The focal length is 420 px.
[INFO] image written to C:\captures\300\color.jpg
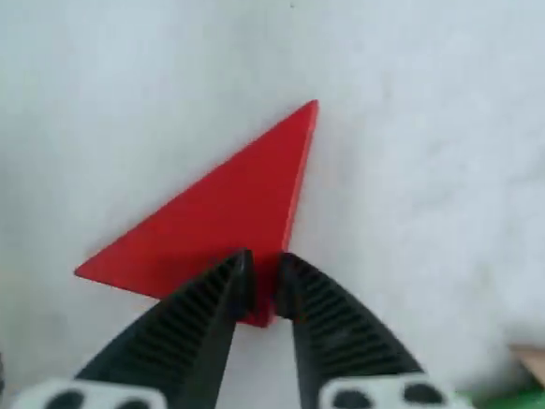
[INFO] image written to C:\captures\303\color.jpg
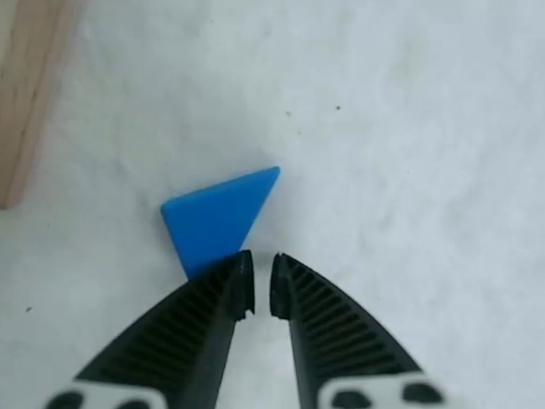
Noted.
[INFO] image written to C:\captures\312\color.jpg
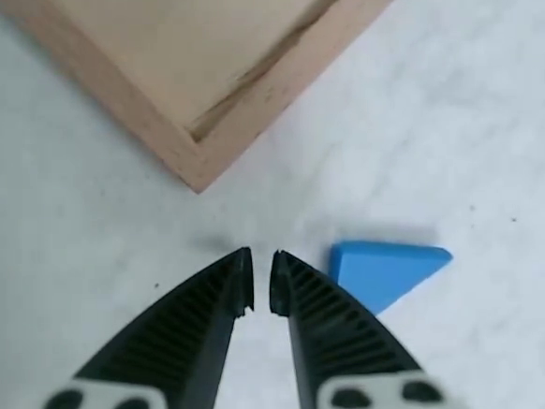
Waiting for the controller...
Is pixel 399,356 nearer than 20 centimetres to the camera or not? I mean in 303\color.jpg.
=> yep
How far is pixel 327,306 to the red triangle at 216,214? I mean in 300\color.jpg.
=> roughly 5.5 centimetres
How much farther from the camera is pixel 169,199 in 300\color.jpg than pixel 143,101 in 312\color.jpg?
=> 3.9 centimetres
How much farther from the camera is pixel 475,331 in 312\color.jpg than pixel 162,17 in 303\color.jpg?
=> 2.6 centimetres
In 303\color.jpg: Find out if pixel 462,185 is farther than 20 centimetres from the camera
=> nope
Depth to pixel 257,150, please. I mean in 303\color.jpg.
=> roughly 11.6 centimetres
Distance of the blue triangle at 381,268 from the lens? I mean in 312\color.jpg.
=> roughly 12.0 centimetres
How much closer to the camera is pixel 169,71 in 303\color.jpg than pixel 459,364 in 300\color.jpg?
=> 2.1 centimetres
